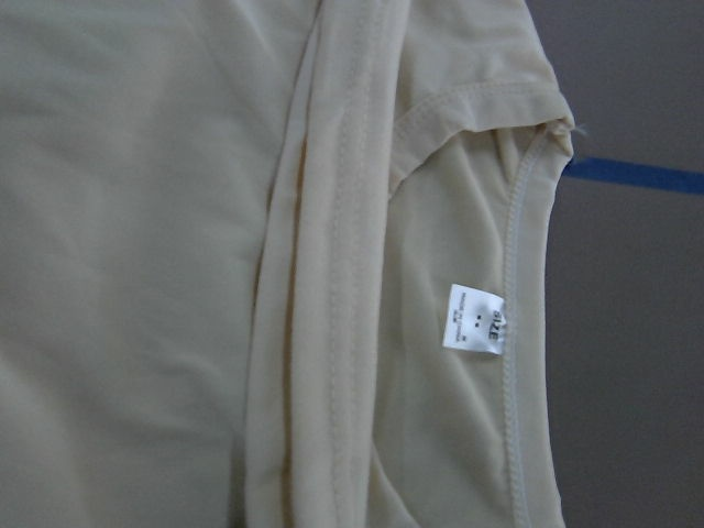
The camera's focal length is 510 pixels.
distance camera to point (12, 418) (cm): 13.1
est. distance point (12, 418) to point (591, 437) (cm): 17.6
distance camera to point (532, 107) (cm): 19.4
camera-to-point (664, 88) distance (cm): 21.9
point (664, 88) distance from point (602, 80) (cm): 3.0
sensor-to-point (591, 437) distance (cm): 17.4
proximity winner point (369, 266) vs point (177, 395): point (177, 395)
